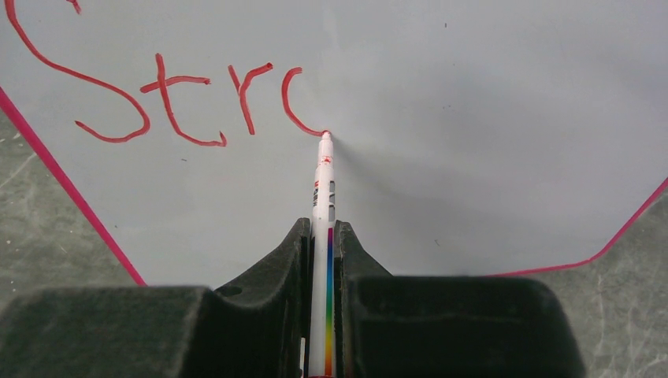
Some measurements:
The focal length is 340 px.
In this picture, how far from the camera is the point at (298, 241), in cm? 12.1 centimetres
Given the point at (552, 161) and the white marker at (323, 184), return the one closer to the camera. the white marker at (323, 184)
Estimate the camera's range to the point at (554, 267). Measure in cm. 34.2 centimetres
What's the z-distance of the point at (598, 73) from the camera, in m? 0.189 metres
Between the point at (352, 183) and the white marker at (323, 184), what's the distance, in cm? 6.7 centimetres
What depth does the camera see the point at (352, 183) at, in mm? 221 millimetres
